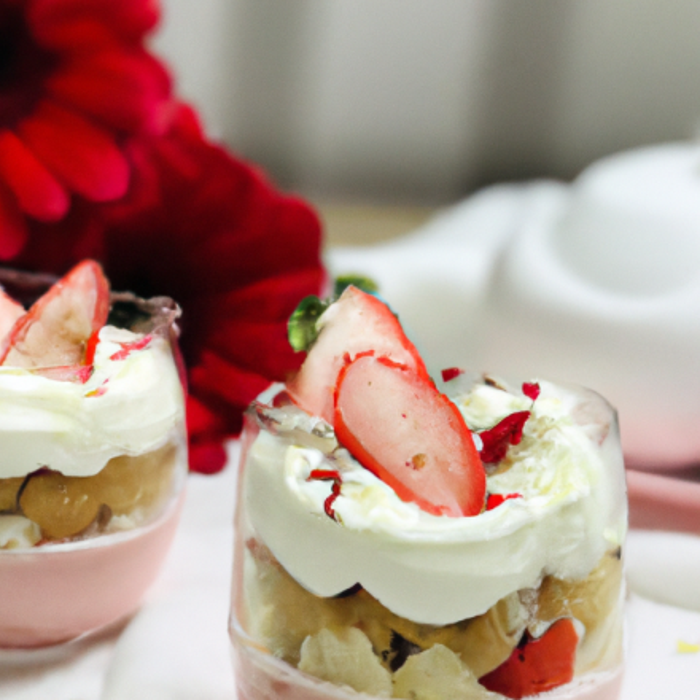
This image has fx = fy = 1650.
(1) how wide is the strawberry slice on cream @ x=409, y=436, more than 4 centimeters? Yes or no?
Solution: no
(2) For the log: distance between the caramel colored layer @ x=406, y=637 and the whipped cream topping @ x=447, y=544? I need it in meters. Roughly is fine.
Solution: About 0.02 meters apart.
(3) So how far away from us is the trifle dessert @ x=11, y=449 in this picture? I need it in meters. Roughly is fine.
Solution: About 0.35 meters.
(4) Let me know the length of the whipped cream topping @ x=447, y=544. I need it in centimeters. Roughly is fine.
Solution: I'd say 7 centimeters.
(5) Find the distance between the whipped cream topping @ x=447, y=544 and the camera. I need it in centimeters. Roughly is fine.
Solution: Close to 31 centimeters.
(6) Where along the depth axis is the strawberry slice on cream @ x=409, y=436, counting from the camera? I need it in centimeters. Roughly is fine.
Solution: Approximately 32 centimeters.
